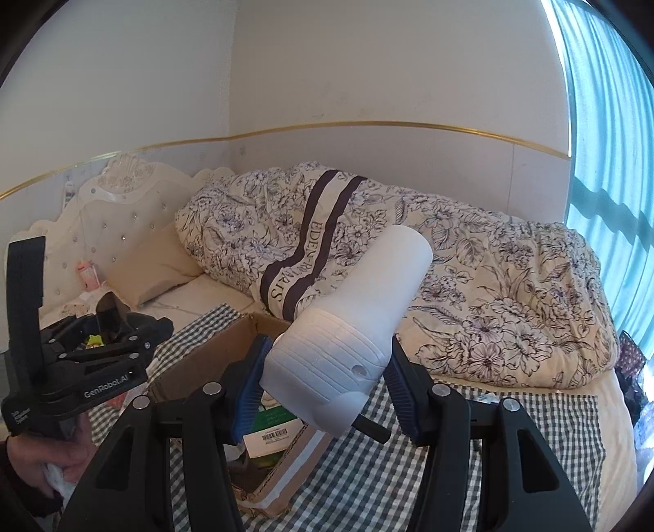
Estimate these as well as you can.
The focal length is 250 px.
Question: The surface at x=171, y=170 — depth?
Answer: The surface at x=171, y=170 has a depth from the camera of 45.2 in.

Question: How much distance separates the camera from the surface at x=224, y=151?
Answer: The depth at the surface at x=224, y=151 is 59.4 in.

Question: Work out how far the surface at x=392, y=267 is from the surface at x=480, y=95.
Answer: A string stretched from the surface at x=392, y=267 to the surface at x=480, y=95 would measure 49.4 in.

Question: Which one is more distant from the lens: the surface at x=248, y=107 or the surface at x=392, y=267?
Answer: Depth comparison of the surface at x=248, y=107 and the surface at x=392, y=267: the farther is the surface at x=248, y=107.

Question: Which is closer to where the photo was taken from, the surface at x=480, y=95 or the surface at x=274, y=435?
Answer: Of the surface at x=480, y=95 and the surface at x=274, y=435, the shallower in depth is the surface at x=274, y=435.

